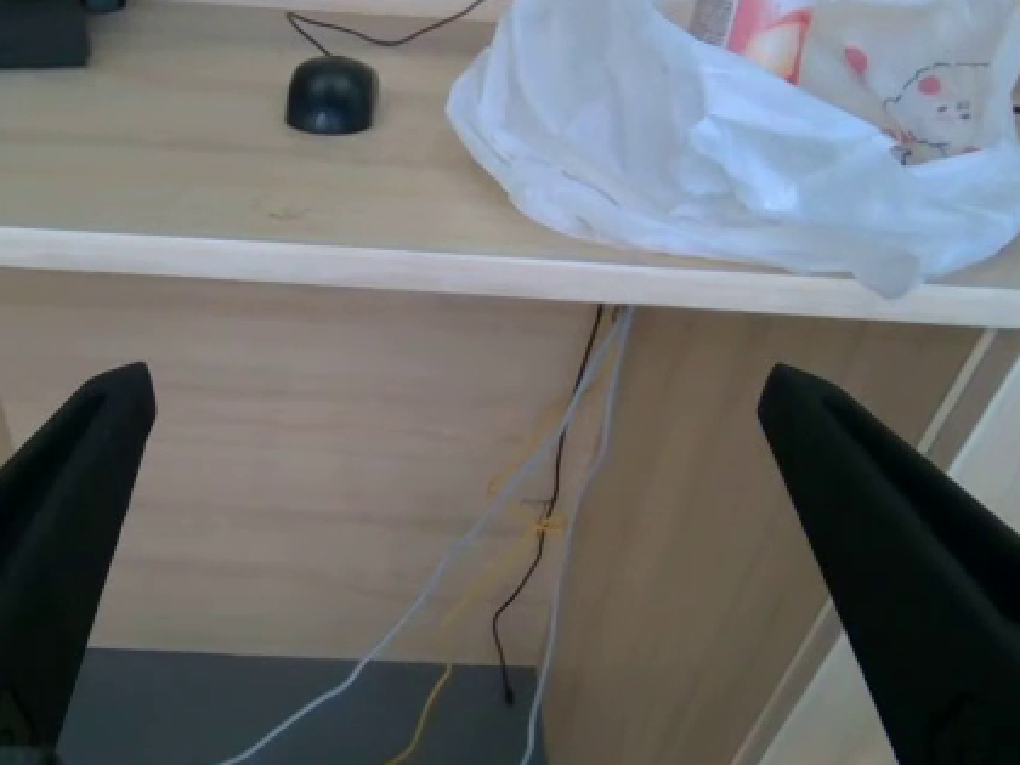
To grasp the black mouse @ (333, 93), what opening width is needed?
It measures about 1.9 inches.

